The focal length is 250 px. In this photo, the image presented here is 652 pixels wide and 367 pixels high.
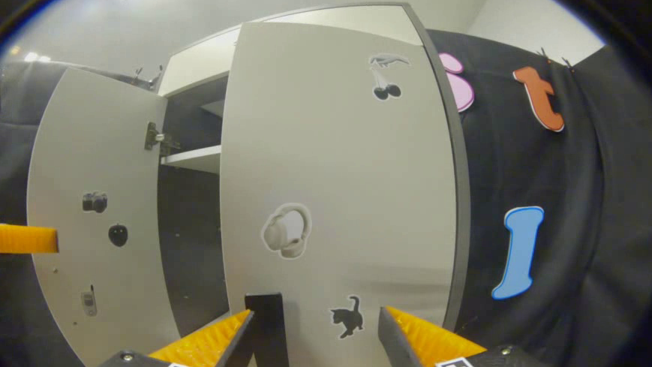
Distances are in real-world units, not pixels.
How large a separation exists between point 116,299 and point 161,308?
114 mm

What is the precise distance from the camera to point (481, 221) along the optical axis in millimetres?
523

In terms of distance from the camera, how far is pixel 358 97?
21.6 cm

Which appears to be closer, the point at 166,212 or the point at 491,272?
the point at 166,212

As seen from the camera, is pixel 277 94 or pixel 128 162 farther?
pixel 128 162

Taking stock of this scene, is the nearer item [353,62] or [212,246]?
[353,62]

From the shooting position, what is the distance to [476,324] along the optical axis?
0.493 m

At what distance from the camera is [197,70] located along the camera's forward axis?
398 mm

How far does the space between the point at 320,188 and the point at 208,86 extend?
0.398 m

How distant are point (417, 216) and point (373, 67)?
18.1 centimetres

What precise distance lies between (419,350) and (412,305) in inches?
5.25

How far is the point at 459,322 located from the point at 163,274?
30.51 inches

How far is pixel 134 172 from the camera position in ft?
1.114

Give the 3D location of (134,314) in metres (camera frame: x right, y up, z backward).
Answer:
(-0.338, -0.246, -0.263)

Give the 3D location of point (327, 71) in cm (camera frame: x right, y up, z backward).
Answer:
(0.3, 12.2, -21.0)

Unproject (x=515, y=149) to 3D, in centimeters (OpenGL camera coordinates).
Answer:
(50.3, 12.2, -49.4)

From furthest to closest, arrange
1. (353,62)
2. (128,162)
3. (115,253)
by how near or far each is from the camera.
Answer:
(128,162)
(115,253)
(353,62)

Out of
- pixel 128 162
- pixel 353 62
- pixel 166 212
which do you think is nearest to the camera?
pixel 353 62

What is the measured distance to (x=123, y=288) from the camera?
0.262 m

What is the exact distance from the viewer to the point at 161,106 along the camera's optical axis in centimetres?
40.5

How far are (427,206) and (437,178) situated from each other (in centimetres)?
3.7

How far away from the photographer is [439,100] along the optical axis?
255 millimetres

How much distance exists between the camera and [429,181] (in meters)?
0.226
